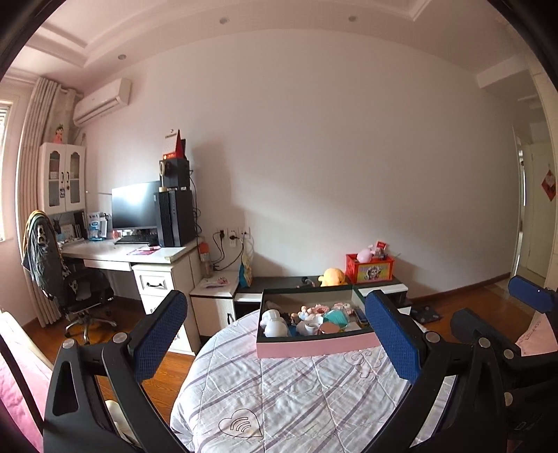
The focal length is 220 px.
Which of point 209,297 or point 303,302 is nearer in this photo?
point 303,302

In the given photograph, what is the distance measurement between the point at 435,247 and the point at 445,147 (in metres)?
0.929

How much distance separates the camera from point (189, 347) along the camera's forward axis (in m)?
1.172

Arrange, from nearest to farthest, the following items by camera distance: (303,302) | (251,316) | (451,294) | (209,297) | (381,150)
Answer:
1. (251,316)
2. (303,302)
3. (209,297)
4. (381,150)
5. (451,294)

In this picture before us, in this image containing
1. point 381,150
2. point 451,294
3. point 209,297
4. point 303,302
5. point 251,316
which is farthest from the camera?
point 451,294

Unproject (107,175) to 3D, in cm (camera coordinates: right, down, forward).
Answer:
(-159.1, -52.1, 154.0)

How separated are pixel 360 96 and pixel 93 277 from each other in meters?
2.607

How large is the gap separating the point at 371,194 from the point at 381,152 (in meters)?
0.347

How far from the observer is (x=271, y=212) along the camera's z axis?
1.534 meters

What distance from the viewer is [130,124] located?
1.464 m

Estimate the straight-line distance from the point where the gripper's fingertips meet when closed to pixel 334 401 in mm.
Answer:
300

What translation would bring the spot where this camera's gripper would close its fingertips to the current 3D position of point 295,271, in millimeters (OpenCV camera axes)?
(156, 282, 1461)

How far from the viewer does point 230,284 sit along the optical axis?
136.8cm

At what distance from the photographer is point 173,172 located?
1.244 metres

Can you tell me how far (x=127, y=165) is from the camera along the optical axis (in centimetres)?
152.0

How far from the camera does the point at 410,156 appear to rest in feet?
4.683

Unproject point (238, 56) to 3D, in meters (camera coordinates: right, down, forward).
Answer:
(-0.299, -1.450, 1.353)

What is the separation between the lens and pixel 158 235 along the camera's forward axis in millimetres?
1246

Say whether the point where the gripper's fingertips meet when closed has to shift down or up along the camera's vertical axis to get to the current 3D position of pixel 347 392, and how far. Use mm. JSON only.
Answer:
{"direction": "down", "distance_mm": 248}

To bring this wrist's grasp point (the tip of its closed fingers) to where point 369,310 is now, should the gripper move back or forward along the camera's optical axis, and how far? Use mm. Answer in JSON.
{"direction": "back", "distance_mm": 27}

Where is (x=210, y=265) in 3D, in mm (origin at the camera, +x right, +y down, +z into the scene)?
(-468, 258, 1513)

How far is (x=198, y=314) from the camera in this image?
4.214 ft

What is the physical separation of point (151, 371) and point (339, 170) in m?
1.580

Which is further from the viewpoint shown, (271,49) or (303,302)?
(271,49)

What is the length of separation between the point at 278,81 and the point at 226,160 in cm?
76.2

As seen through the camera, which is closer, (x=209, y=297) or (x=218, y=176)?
(x=209, y=297)

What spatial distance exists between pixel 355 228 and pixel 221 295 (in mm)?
1049
